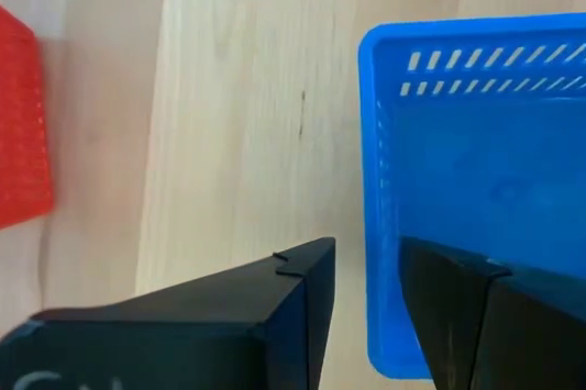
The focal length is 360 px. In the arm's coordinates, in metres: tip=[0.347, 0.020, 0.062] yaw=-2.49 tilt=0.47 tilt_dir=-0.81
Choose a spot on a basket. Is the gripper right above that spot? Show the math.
Basket: pixel (518, 182)
Where the gripper would land: (366, 255)
Gap right in the image ≈ 0.080 m
Gap up in the image ≈ 0.034 m
Image right, in the arm's axes = (cos(yaw), sin(yaw)) = (cos(-2.49), sin(-2.49)) = (-0.795, -0.606)
Image up, in the arm's axes = (-sin(yaw), cos(yaw)) = (0.606, -0.795)
Move = gap right * image right + gap up * image up = 0.080 * (-0.795, -0.606) + 0.034 * (0.606, -0.795) = (-0.043, -0.076) m
Goal = tip + move = (0.347, 0.020) + (-0.043, -0.076) = (0.304, -0.056) m
Length of the move = sqrt((-0.043)^2 + (-0.076)^2) = 0.087 m
Lined up (within 0.02 m)? 0.087 >= 0.02, so no
